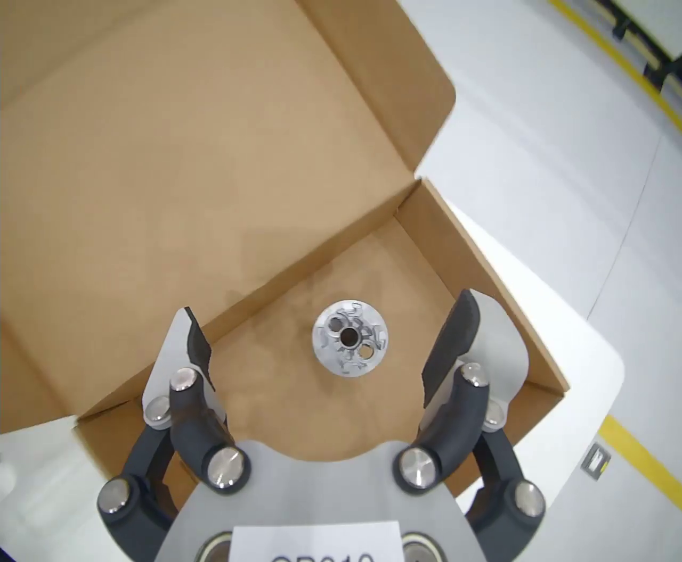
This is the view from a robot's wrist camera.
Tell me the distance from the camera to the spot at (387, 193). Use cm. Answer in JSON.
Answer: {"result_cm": 19.8}
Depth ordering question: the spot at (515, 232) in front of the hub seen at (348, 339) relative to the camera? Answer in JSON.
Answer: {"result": false}
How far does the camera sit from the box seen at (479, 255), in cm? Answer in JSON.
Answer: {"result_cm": 21.6}
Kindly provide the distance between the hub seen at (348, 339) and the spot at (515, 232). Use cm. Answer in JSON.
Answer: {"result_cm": 99.1}
